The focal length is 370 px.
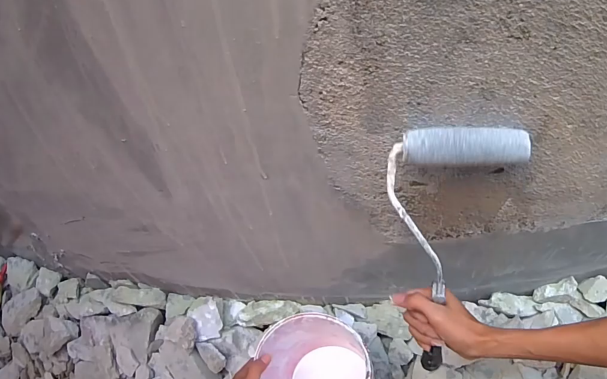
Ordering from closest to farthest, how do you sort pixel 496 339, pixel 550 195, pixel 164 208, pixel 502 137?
pixel 502 137, pixel 496 339, pixel 550 195, pixel 164 208

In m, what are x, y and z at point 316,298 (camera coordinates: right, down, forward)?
(0.019, 0.205, 0.687)

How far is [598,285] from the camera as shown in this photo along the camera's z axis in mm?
552

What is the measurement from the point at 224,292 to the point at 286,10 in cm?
59.2

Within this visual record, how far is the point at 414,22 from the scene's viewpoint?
23.2cm

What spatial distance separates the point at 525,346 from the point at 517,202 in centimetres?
17.6

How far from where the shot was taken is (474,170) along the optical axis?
0.355 meters

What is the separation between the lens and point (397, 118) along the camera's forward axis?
0.309m

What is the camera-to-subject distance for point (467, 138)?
0.289 m

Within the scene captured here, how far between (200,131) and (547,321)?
698 mm

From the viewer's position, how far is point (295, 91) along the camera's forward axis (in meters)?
0.299

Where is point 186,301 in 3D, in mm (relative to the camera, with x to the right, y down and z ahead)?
(-258, 232, 737)

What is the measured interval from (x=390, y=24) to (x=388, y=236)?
0.301m

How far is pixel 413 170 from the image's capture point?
1.190ft

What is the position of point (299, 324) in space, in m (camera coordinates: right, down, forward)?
(-0.014, 0.200, 0.533)

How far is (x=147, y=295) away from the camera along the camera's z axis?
709mm

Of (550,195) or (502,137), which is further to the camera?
(550,195)

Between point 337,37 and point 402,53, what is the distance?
0.165ft

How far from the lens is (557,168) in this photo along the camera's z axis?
333mm

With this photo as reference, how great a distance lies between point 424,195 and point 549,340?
0.217 meters

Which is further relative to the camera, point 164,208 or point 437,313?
point 164,208

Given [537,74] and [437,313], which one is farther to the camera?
[437,313]

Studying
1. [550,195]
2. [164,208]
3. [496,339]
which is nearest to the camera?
[496,339]
